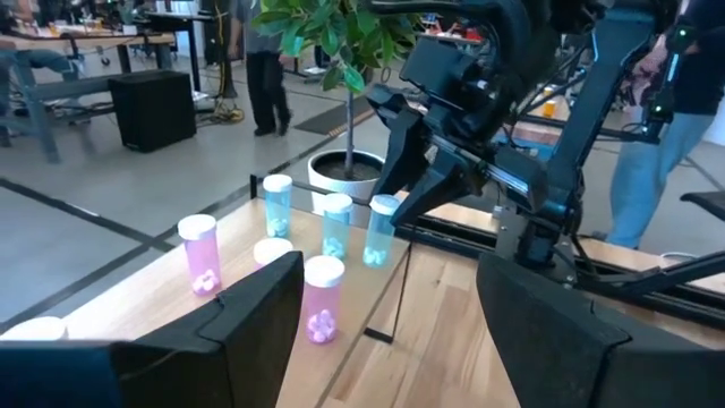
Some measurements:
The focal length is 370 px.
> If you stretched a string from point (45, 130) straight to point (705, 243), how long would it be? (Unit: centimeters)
about 460 cm
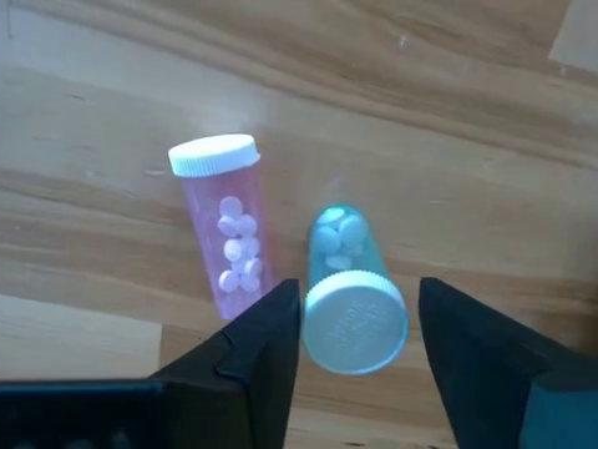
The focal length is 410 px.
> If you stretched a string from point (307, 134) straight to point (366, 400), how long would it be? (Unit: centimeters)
about 12 cm
